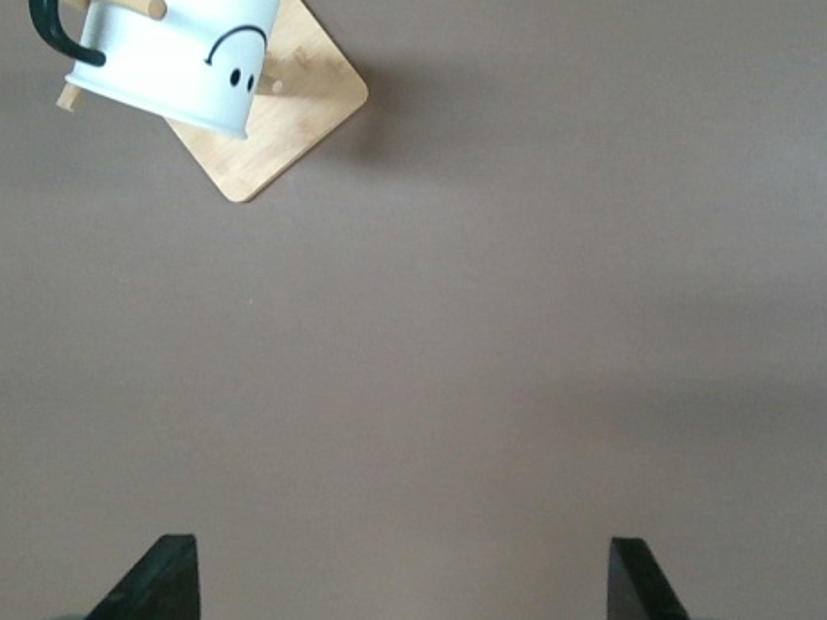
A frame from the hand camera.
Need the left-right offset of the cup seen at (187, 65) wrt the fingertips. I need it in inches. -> Left 4.5 inches
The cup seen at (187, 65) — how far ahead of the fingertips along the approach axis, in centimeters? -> 18.5 centimeters
